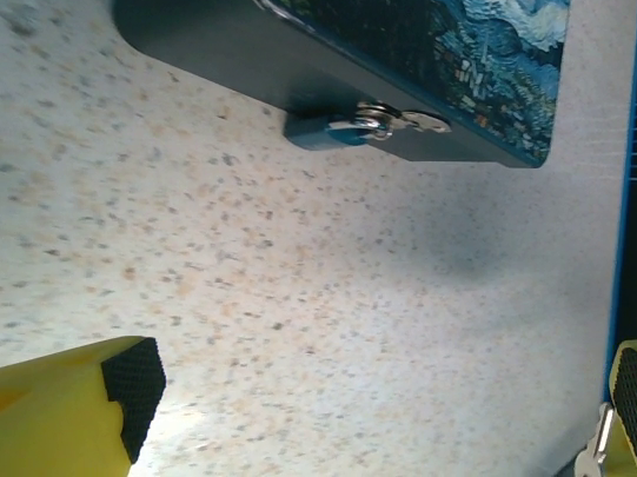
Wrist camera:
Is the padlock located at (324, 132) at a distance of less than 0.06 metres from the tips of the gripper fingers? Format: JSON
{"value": false}
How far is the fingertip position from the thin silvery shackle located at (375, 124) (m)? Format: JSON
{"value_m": 0.099}
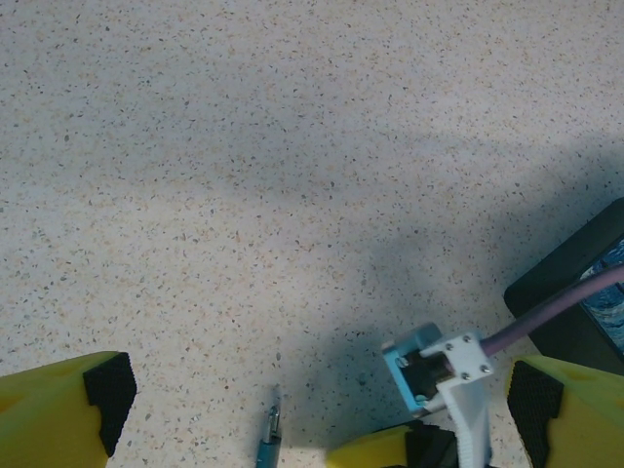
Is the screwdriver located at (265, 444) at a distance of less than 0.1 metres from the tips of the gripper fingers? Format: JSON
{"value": false}
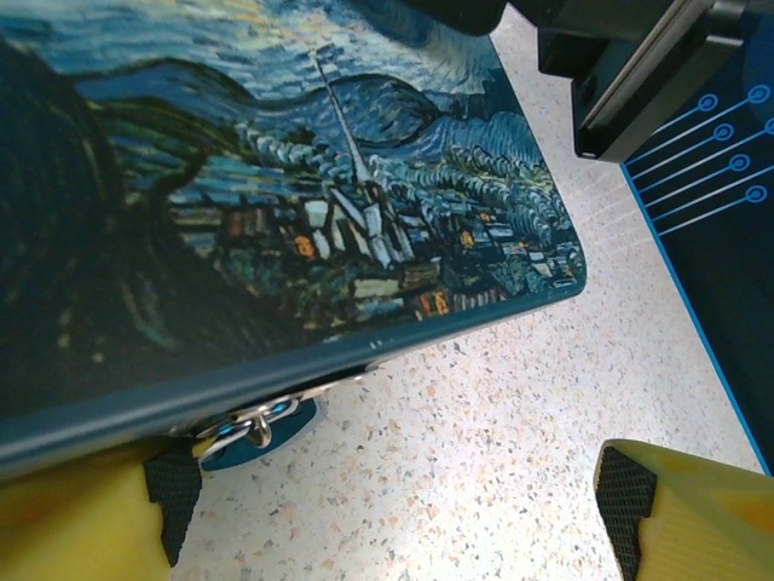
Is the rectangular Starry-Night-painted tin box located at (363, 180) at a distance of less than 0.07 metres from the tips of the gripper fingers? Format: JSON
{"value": true}
